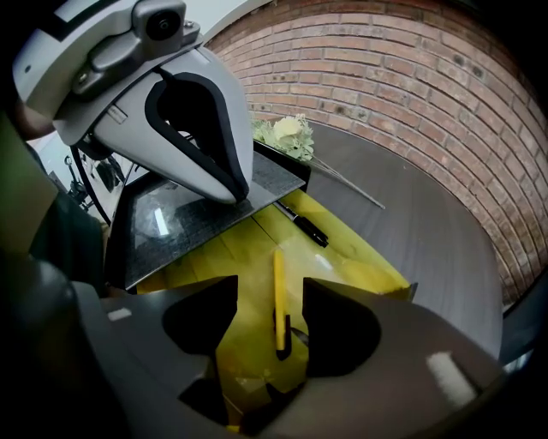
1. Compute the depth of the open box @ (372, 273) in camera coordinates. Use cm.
About 10.9 cm.
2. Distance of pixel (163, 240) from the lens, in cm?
About 9.3 cm.
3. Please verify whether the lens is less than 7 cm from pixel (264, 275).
No.
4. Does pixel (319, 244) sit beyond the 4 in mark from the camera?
Yes.
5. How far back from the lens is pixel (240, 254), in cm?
About 14.7 cm.
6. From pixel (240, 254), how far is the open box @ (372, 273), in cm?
About 14.8 cm.
